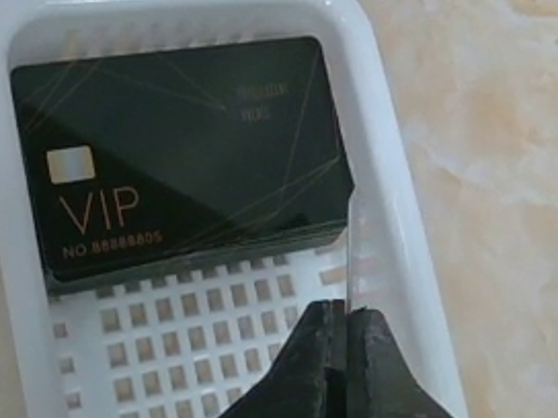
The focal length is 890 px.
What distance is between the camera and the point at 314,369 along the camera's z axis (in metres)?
0.11

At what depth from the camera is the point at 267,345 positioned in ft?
0.85

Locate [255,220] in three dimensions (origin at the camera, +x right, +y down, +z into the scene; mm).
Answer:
(-6, 3, 241)

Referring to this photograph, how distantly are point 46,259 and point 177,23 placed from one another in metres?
0.07

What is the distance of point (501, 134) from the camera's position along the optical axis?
30.5 centimetres

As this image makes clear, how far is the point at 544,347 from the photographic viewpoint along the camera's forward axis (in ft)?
0.96

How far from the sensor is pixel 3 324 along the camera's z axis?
242 millimetres

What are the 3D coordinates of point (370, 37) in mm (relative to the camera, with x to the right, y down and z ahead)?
(26, -48, 247)

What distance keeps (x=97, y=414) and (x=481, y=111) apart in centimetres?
16.1

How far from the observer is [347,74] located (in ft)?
0.81

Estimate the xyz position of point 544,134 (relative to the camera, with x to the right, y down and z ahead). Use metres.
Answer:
(0.095, -0.027, 0.311)

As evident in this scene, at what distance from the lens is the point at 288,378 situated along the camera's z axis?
107 millimetres

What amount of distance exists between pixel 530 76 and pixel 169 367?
0.17 metres

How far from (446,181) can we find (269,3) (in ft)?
0.29

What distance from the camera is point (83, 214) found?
228 mm

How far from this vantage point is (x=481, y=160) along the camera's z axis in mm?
300
